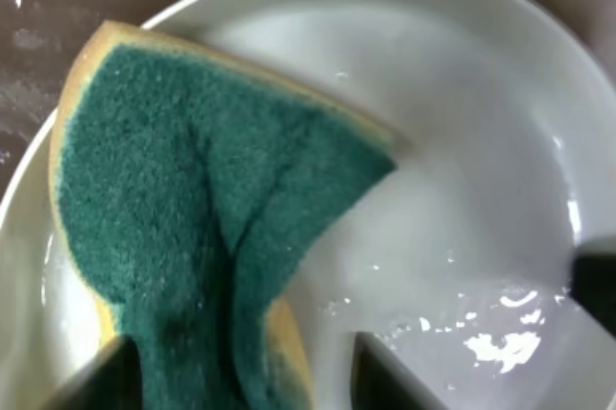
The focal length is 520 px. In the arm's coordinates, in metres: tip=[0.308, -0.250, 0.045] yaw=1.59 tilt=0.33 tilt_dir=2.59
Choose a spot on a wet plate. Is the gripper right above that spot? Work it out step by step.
Wet plate: at (501, 161)
Going straight down, the gripper lands at: (223, 309)
Error right in the picture ~ 0.092 m
Error up in the picture ~ 0.028 m
Picture right, in the arm's axes = (cos(yaw), sin(yaw)) = (cos(1.59), sin(1.59)) = (-0.019, 1.000)
Picture up, in the arm's axes = (-sin(yaw), cos(yaw)) = (-1.000, -0.019)
Move = error right * picture right + error up * picture up = 0.092 * (-0.019, 1.000) + 0.028 * (-1.000, -0.019) = (-0.030, 0.091) m
Target = tip + move = (0.308, -0.250) + (-0.030, 0.091) = (0.278, -0.159) m
Distance to move = sqrt((-0.030)**2 + 0.091**2) = 0.096 m
Lined up (within 0.02 m)? 0.096 >= 0.02, so no
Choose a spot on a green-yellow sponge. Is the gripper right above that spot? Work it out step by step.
Green-yellow sponge: at (216, 232)
Going straight down, the gripper lands at: (223, 309)
Error right in the picture ~ -0.001 m
Error up in the picture ~ 0.017 m
Picture right, in the arm's axes = (cos(yaw), sin(yaw)) = (cos(1.59), sin(1.59)) = (-0.019, 1.000)
Picture up, in the arm's axes = (-sin(yaw), cos(yaw)) = (-1.000, -0.019)
Move = error right * picture right + error up * picture up = -0.001 * (-0.019, 1.000) + 0.017 * (-1.000, -0.019) = (-0.017, -0.001) m
Target = tip + move = (0.308, -0.250) + (-0.017, -0.001) = (0.291, -0.251) m
Distance to move = sqrt((-0.017)**2 + (-0.001)**2) = 0.017 m
Lined up (within 0.02 m)? 0.017 < 0.02, so yes
